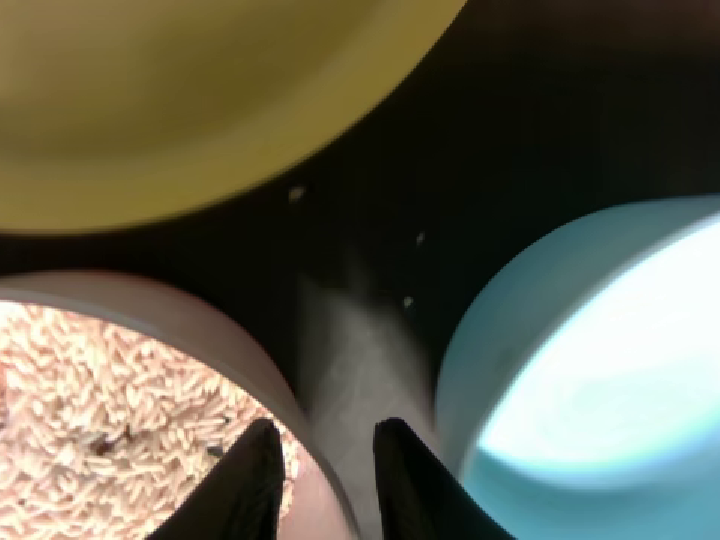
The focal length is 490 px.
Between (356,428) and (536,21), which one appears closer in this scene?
(536,21)

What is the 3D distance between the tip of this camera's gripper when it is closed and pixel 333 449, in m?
0.038

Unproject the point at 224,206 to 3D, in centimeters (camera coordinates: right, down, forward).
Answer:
(-3.0, -1.4, 10.6)

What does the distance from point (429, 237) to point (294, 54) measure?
5.0cm

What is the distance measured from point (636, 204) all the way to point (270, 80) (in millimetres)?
89

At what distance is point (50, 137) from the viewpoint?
9.2cm

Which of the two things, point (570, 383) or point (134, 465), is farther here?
point (570, 383)

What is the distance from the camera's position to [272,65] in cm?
9.5

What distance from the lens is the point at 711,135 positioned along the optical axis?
0.385ft

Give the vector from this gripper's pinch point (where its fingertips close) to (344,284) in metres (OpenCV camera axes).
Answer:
(0.004, -0.031, 0.021)

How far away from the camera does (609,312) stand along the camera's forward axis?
12.3 cm

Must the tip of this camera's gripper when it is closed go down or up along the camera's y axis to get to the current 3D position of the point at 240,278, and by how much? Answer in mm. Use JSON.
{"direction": "up", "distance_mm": 32}

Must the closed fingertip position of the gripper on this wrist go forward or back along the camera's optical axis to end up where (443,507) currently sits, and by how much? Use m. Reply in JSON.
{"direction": "back", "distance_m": 0.032}

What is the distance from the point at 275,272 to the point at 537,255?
0.201ft

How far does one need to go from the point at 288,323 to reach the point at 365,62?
0.061 meters

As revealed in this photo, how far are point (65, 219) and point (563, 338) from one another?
0.387ft

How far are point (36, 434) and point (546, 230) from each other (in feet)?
0.408

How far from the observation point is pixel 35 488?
0.102m

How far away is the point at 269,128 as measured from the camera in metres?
0.099

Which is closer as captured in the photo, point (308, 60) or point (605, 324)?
point (308, 60)

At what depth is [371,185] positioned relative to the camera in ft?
0.360

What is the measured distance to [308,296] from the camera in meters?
0.116

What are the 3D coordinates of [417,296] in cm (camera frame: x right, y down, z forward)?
(1.4, 0.6, 12.0)

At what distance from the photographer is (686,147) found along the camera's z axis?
0.118 meters

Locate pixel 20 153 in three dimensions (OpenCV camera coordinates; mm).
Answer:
(-68, -23, 92)
